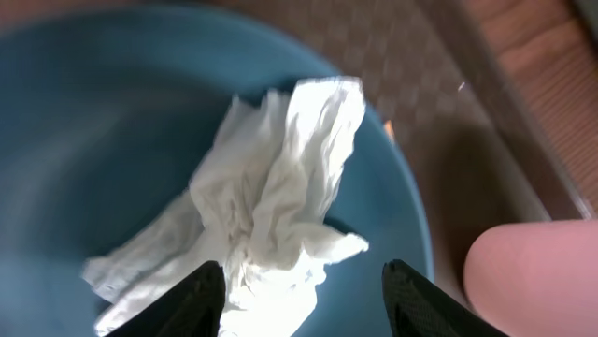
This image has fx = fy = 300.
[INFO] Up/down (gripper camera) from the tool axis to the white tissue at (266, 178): up
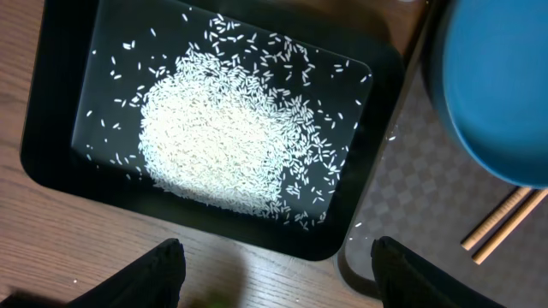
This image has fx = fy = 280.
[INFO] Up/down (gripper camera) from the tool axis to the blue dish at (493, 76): up
